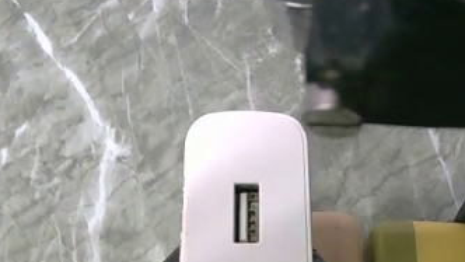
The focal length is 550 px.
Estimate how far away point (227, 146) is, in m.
0.114
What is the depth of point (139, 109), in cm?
25.7
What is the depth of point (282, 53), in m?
0.263
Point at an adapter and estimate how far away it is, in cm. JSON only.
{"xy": [245, 250], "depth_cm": 10.7}
